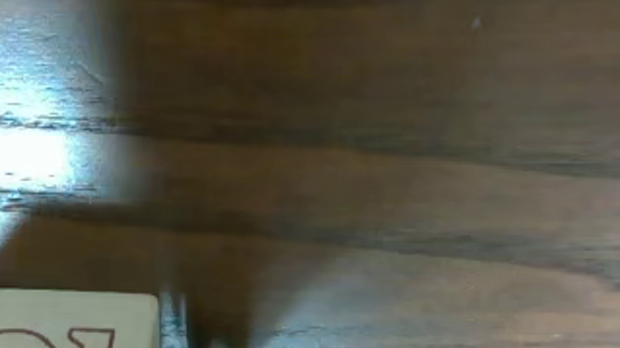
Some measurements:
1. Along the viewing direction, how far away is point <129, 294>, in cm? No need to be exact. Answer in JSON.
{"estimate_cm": 9}
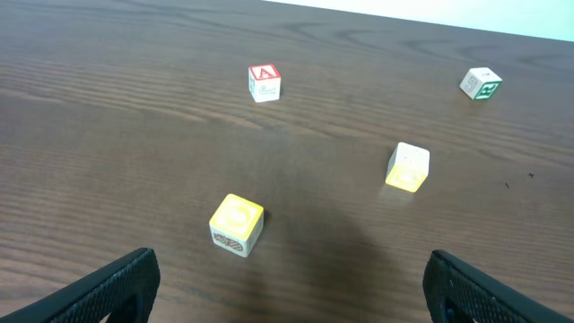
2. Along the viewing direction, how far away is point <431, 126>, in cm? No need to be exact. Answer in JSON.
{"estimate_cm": 34}
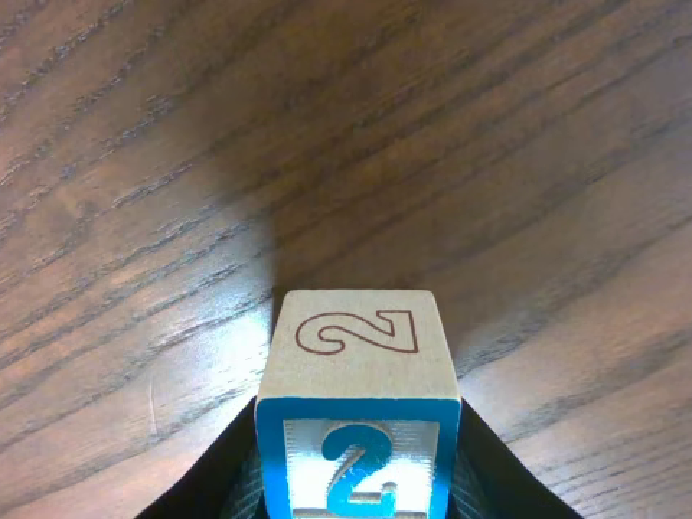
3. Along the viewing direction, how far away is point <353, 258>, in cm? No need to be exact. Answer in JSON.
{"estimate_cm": 9}
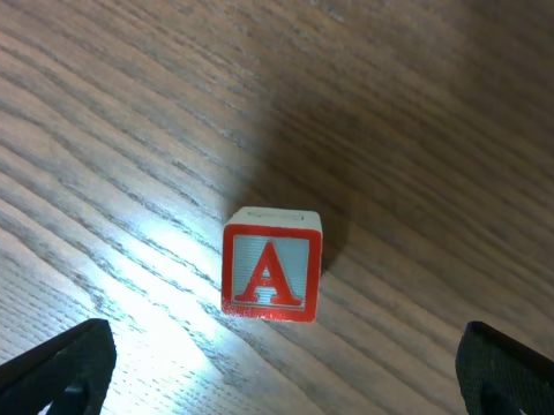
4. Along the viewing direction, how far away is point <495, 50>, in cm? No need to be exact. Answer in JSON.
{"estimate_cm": 13}
